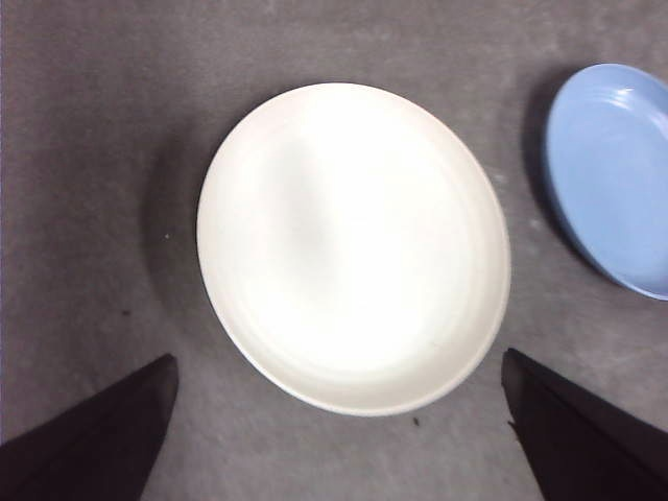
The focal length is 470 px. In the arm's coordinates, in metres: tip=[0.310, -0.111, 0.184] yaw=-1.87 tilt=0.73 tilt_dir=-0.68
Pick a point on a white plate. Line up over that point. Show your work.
White plate: pixel (353, 247)
Where the gripper would land: (253, 385)
Gap right in the image: about 0.059 m
Gap up in the image: about 0.086 m
Image right, in the arm's axes = (cos(yaw), sin(yaw)) = (cos(-1.87), sin(-1.87)) = (-0.295, -0.956)
Image up, in the arm's axes = (-sin(yaw), cos(yaw)) = (0.956, -0.295)
Move = gap right * image right + gap up * image up = 0.059 * (-0.295, -0.956) + 0.086 * (0.956, -0.295) = (0.065, -0.082) m
New position = tip + move = (0.310, -0.111) + (0.065, -0.082) = (0.375, -0.193) m
Distance to move = sqrt(0.065^2 + (-0.082)^2) = 0.105 m
Lined up already (within 0.02 m)? 0.105 >= 0.02, so no
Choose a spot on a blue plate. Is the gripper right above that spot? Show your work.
Blue plate: pixel (606, 141)
Where the gripper would land: (253, 385)
Gap right in the image: about 0.290 m
Gap up in the image: about 0.203 m
Image right, in the arm's axes = (cos(yaw), sin(yaw)) = (cos(-1.87), sin(-1.87)) = (-0.295, -0.956)
Image up, in the arm's axes = (-sin(yaw), cos(yaw)) = (0.956, -0.295)
Move = gap right * image right + gap up * image up = 0.290 * (-0.295, -0.956) + 0.203 * (0.956, -0.295) = (0.109, -0.337) m
New position = tip + move = (0.310, -0.111) + (0.109, -0.337) = (0.419, -0.448) m
Distance to move = sqrt(0.109^2 + (-0.337)^2) = 0.354 m
Lined up (within 0.02 m)? 0.354 >= 0.02, so no
